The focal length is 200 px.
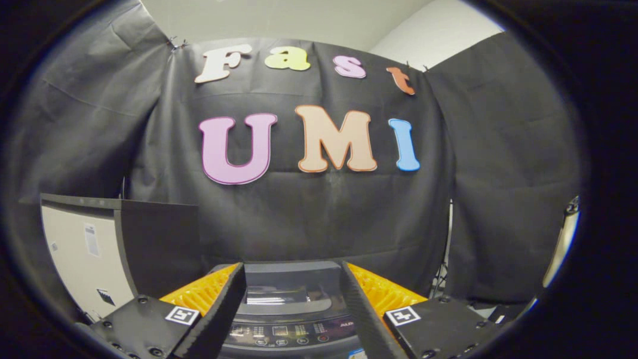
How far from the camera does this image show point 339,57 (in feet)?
2.845

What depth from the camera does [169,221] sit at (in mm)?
263

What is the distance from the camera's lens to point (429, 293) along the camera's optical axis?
791 millimetres

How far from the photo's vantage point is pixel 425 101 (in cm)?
97.9

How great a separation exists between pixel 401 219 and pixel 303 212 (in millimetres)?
425

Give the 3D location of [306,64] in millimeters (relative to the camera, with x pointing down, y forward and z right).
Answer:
(-641, 794, -45)

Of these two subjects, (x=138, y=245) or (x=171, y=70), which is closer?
(x=138, y=245)

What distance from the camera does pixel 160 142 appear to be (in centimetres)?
57.3

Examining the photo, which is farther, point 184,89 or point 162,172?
point 184,89

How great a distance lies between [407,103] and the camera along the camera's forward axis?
91.9 centimetres

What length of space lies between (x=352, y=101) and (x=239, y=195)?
652 millimetres

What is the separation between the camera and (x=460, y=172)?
88.4cm

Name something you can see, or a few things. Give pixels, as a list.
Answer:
- dark top-loading washing machine (286, 350)
- light-coloured pole (561, 242)
- pale cabinet (83, 248)

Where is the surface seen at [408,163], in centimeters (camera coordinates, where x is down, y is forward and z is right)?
(-8.9, 82.9, 41.0)

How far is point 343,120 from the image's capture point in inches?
30.01

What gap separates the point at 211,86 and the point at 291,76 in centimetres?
35.6

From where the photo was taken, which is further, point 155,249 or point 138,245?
point 155,249

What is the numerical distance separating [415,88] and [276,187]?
1.070m
